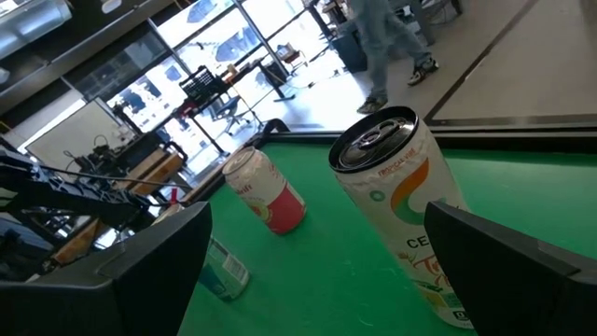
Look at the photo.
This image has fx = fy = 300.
**Quick one: depth of the spot at (381,216) in feet? Format: JSON**
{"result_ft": 0.6}

**Compare the depth of the spot at (129,137) and the spot at (309,60). Which is farther? Format: JSON**
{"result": "spot at (309,60)"}

**The spot at (381,216) from the spot at (49,194), distance in feet? Format: JSON**
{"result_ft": 1.8}

**what's the gap in depth from the spot at (340,299) to the spot at (206,98)
Measure in feet. Format: JSON**
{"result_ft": 11.3}

